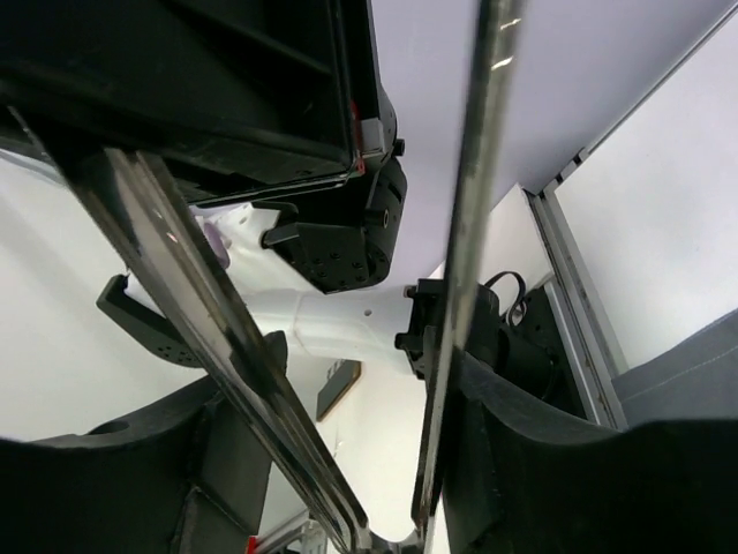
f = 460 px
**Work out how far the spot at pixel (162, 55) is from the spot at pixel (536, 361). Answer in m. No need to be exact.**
about 0.38 metres

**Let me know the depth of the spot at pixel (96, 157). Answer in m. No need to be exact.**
about 0.07 metres

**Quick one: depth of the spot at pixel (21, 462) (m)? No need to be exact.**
about 0.04 metres

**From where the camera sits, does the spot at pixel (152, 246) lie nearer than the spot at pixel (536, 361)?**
yes

